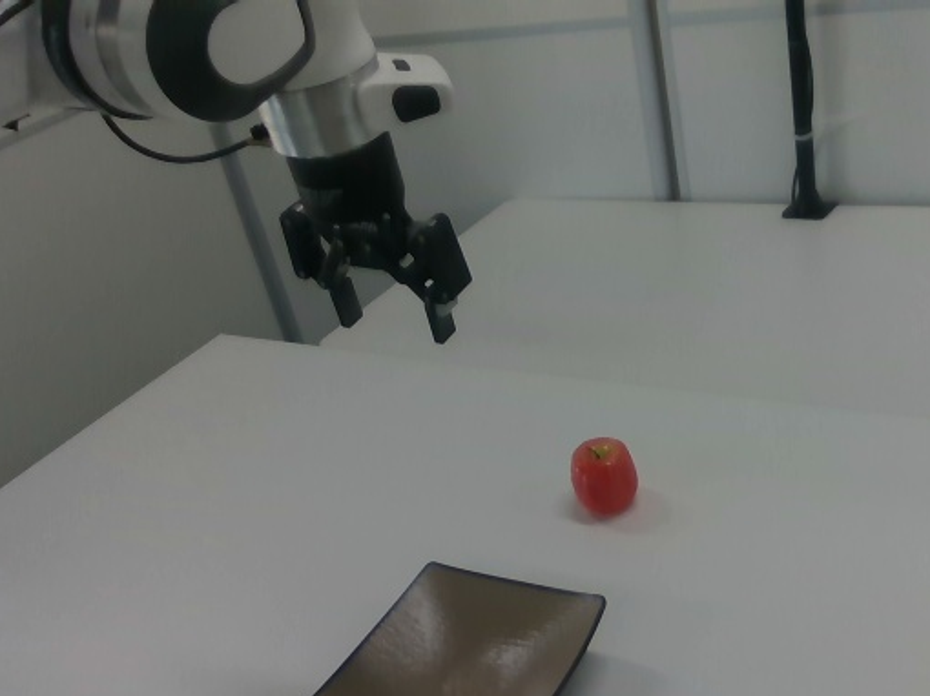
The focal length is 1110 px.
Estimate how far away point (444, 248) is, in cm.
80.9
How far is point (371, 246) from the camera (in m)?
0.810
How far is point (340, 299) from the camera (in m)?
0.883
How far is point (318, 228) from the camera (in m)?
0.837
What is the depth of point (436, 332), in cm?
85.2
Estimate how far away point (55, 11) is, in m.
0.652
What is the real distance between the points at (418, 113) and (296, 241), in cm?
16.1
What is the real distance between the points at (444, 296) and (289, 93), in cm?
17.8
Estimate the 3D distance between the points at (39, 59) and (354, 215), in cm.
21.5
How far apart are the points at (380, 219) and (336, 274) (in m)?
0.078
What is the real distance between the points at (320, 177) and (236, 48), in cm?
13.8
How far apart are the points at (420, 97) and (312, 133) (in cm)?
7.7
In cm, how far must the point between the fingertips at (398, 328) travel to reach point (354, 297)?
4.7
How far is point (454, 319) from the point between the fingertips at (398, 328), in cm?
5.8
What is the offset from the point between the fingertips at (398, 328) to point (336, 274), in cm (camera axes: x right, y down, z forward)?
-4.3, -3.9, -3.0
